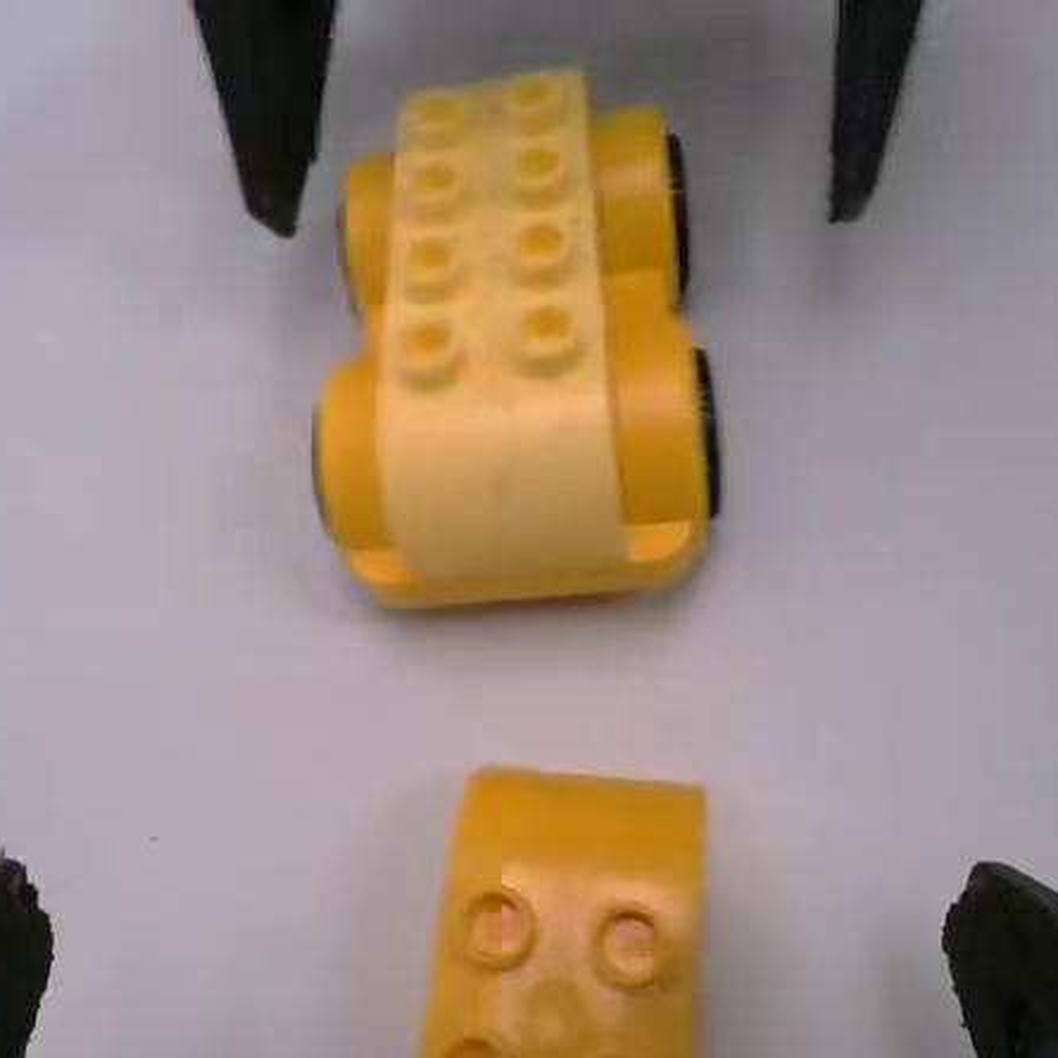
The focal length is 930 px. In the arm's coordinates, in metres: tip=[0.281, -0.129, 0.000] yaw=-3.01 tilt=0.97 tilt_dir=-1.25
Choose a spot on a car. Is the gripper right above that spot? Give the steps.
Car: pixel (500, 383)
Where the gripper would land: (523, 935)
Gap right in the picture: about 0.003 m
Gap up in the picture: about 0.067 m
Picture right, in the arm's axes = (cos(yaw), sin(yaw)) = (cos(-3.01), sin(-3.01)) = (-0.991, -0.131)
Picture up, in the arm's axes = (-sin(yaw), cos(yaw)) = (0.131, -0.991)
Move = gap right * picture right + gap up * picture up = 0.003 * (-0.991, -0.131) + 0.067 * (0.131, -0.991) = (0.006, -0.067) m
Goal = tip + move = (0.281, -0.129) + (0.006, -0.067) = (0.287, -0.196) m
Length of the move = sqrt(0.006^2 + (-0.067)^2) = 0.067 m
Lined up (within 0.02 m)? 0.067 >= 0.02, so no
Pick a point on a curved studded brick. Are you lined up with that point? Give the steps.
Curved studded brick: pixel (557, 985)
Where the gripper would land: (523, 935)
Gap right in the picture: about 0.003 m
Gap up in the picture: about -0.005 m
Picture right, in the arm's axes = (cos(yaw), sin(yaw)) = (cos(-3.01), sin(-3.01)) = (-0.991, -0.131)
Picture up, in the arm's axes = (-sin(yaw), cos(yaw)) = (0.131, -0.991)
Move = gap right * picture right + gap up * picture up = 0.003 * (-0.991, -0.131) + (-0.005) * (0.131, -0.991) = (-0.004, 0.005) m
Goal = tip + move = (0.281, -0.129) + (-0.004, 0.005) = (0.277, -0.124) m
Length of the move = sqrt((-0.004)^2 + 0.005^2) = 0.006 m
Lined up (within 0.02 m)? 0.006 < 0.02, so yes
